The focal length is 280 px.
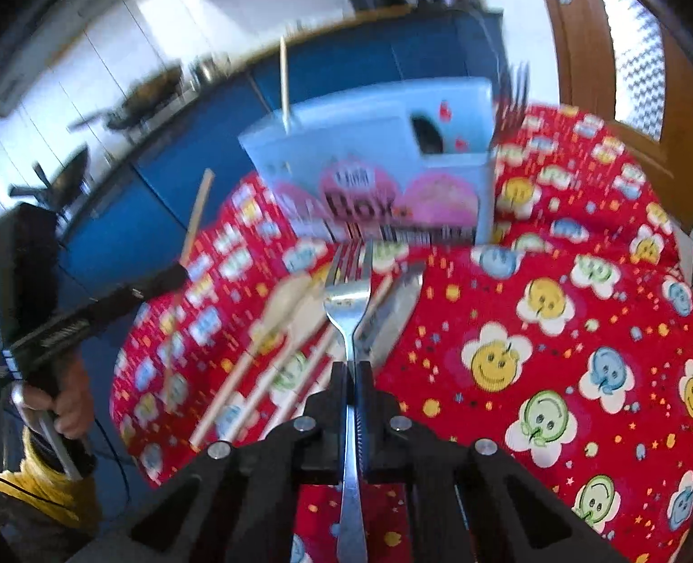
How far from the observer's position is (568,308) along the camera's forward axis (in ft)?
0.419

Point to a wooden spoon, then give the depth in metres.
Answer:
[289,302], 0.212 metres

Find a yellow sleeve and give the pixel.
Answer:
(48,480)

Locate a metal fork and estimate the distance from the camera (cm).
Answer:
(348, 295), 13.7 cm

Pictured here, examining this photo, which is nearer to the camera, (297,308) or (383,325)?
(383,325)

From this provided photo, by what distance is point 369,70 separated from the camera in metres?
0.695

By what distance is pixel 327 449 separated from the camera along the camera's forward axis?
0.224 ft

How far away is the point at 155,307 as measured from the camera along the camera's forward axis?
30.3 cm

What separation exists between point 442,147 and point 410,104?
1.65 inches

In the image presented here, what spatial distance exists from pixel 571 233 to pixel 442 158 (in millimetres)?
137

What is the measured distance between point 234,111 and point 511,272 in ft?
2.434

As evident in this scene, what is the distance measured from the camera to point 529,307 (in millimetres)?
140

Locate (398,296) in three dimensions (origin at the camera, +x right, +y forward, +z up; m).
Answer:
(0.035, 0.181, -0.010)

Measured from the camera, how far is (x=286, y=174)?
20.5 centimetres

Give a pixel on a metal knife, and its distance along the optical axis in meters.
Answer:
(395, 309), 0.176 meters

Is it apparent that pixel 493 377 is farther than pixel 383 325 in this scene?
No

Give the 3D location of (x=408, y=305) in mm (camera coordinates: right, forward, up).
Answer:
(40, 174, -15)

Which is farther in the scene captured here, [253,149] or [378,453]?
[253,149]

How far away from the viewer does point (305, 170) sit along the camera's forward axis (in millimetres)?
192

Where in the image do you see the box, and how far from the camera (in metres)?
(375,167), 0.167 metres

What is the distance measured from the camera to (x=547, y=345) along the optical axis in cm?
12.2

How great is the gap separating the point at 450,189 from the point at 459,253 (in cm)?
4.9
